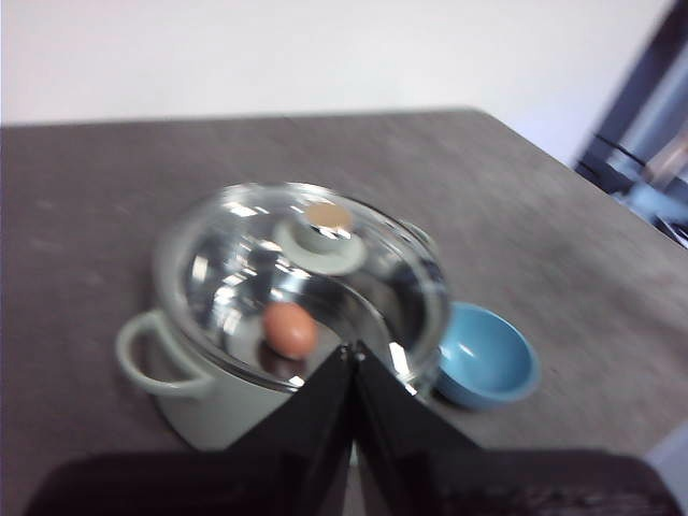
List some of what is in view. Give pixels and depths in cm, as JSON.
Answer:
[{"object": "brown egg", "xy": [291, 330], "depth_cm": 44.1}]

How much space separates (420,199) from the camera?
78.9cm

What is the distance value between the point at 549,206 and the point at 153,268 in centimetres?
67.1

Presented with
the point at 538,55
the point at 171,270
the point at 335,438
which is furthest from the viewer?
the point at 538,55

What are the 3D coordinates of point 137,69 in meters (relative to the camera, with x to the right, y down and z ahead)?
(-0.322, -0.284, 0.735)

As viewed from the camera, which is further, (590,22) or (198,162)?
(590,22)

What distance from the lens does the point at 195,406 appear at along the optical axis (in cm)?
34.9

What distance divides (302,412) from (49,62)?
30.23 inches

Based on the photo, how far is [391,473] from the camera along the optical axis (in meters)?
0.076

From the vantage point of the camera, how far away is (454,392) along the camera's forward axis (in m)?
0.465

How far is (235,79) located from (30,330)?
0.530 m

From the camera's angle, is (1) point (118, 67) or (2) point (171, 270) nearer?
(2) point (171, 270)

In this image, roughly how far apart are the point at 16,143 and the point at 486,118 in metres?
0.912

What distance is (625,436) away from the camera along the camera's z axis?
524 mm

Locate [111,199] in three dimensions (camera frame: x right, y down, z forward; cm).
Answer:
(-30.4, -7.5, 61.9)

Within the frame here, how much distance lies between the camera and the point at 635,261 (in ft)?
2.638

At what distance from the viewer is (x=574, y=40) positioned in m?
1.186

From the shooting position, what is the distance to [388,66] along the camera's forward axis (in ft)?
3.149
